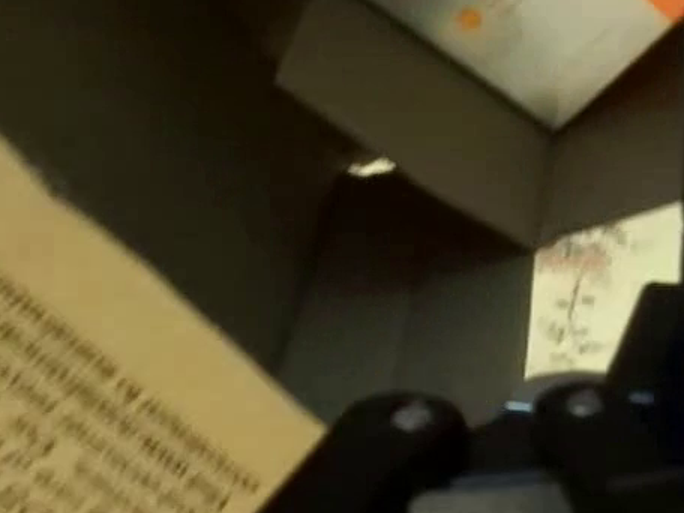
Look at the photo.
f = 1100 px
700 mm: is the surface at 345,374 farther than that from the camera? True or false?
False
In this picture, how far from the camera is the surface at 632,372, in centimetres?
Approximately 14.0 cm
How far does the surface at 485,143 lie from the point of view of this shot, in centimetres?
Approximately 38.0 cm
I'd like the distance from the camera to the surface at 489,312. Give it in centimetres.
Approximately 36.4 cm
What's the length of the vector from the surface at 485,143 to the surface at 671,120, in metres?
Approximately 0.066 m
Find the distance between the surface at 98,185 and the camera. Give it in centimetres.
Approximately 36.2 cm
